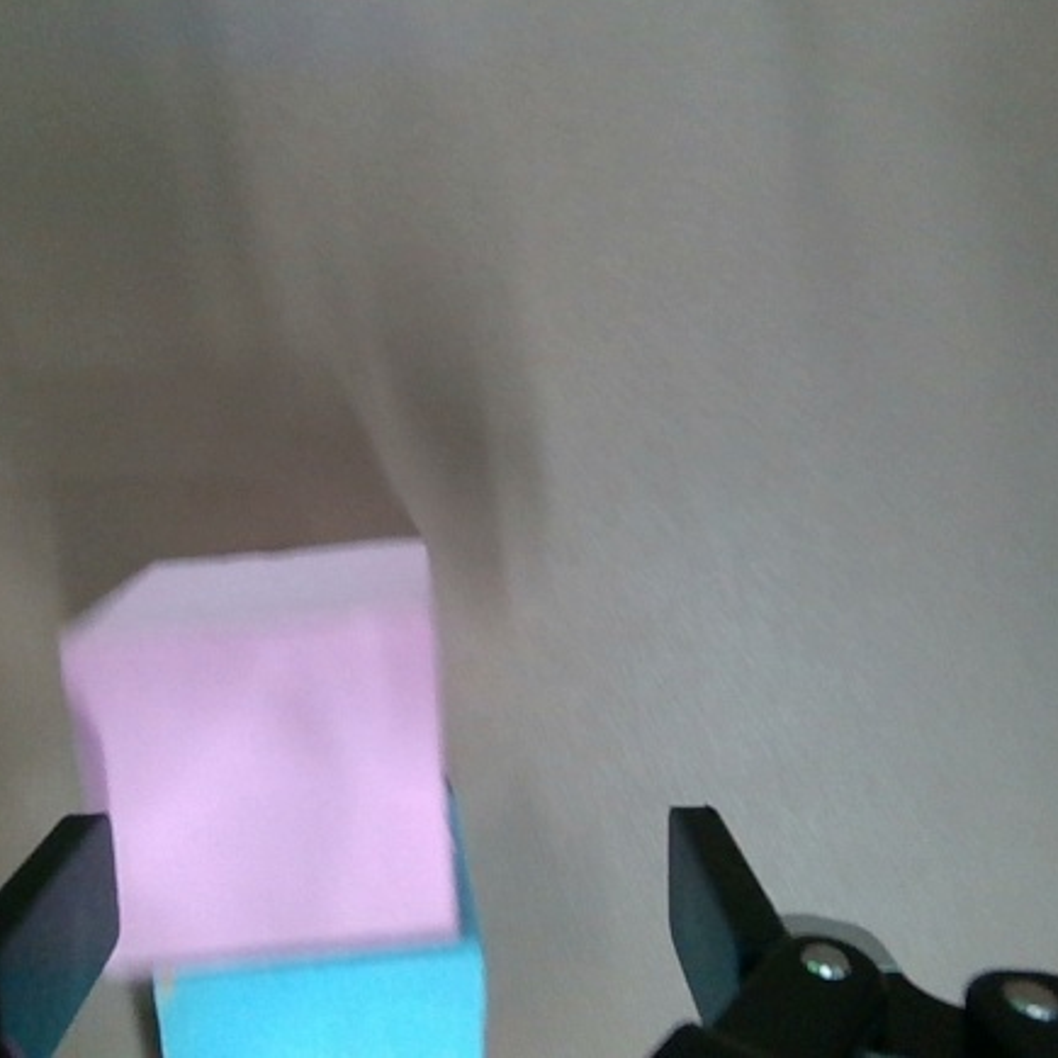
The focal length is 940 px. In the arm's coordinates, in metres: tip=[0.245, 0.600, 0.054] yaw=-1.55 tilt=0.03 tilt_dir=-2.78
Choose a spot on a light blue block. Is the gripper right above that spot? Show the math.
Light blue block: pixel (397, 1003)
Where the gripper would land: (394, 820)
Offset right in the image ≈ -0.001 m
Offset up in the image ≈ -0.033 m
Image right, in the arm's axes = (cos(yaw), sin(yaw)) = (cos(-1.55), sin(-1.55)) = (0.021, -1.000)
Image up, in the arm's axes = (-sin(yaw), cos(yaw)) = (1.000, 0.021)
Move = offset right × image right + offset up × image up = -0.001 × (0.021, -1.000) + (-0.033) × (1.000, 0.021) = (-0.033, 0.000) m
New position = tip + move = (0.245, 0.600) + (-0.033, 0.000) = (0.212, 0.600) m
Length of the move = √((-0.033)² + 0.000²) = 0.033 m
Lined up (within 0.02 m)? 0.033 ≥ 0.02, so no
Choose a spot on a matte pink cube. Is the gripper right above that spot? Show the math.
Matte pink cube: pixel (251, 694)
Where the gripper would land: (394, 820)
Offset right in the image ≈ -0.023 m
Offset up in the image ≈ 0.025 m
Image right, in the arm's axes = (cos(yaw), sin(yaw)) = (cos(-1.55), sin(-1.55)) = (0.021, -1.000)
Image up, in the arm's axes = (-sin(yaw), cos(yaw)) = (1.000, 0.021)
Move = offset right × image right + offset up × image up = -0.023 × (0.021, -1.000) + 0.025 × (1.000, 0.021) = (0.025, 0.024) m
New position = tip + move = (0.245, 0.600) + (0.025, 0.024) = (0.270, 0.624) m
Length of the move = √(0.025² + 0.024²) = 0.035 m
Lined up (within 0.02 m)? 0.035 ≥ 0.02, so no
